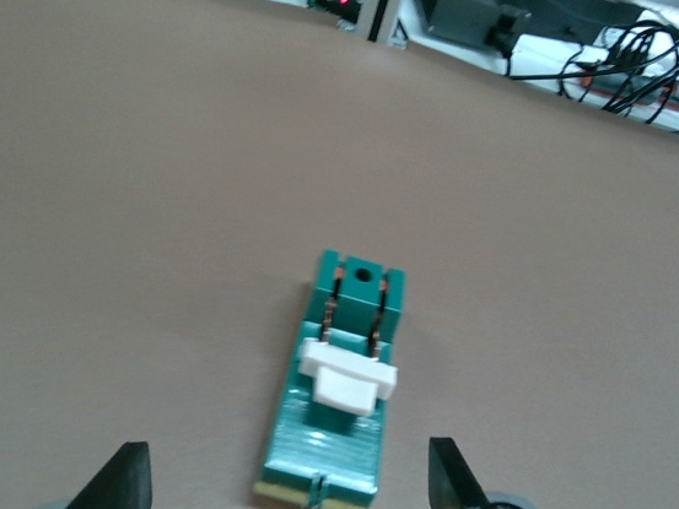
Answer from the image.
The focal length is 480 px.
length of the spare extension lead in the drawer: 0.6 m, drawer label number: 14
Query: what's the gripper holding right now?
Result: nothing
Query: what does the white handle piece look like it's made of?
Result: plastic
Query: please estimate depth for the switch at <335, 389>
Reply in plain English.
Result: 175 mm, roughly.
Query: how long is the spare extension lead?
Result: 0.6 m
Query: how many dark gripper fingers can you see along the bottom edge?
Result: two
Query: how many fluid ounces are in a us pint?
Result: 16 fluid ounces
